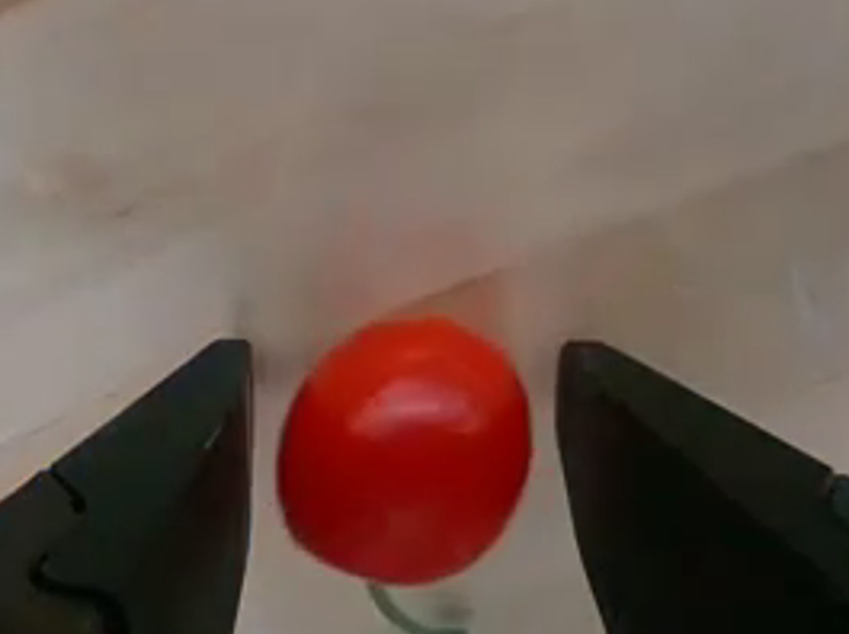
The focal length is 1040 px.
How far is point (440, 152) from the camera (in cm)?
9.4
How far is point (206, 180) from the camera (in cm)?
9.7
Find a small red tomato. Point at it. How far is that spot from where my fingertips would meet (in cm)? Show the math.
Where the fingertips would meet: at (426, 396), depth ≈ 11.0 cm
Small red tomato: at (405, 440), depth ≈ 9.4 cm
Ahead = object depth − fingertip depth = 9.4 − 11.0 = -1.6 cm
Right of the fingertips ≈ -0.3 cm
Down from the fingertips ≈ 0.1 cm
Total distance = √(ahead² + right² + down²) = √((-1.6)² + (-0.3)² + 0.1²) = 1.6 cm
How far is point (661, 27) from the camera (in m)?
0.09
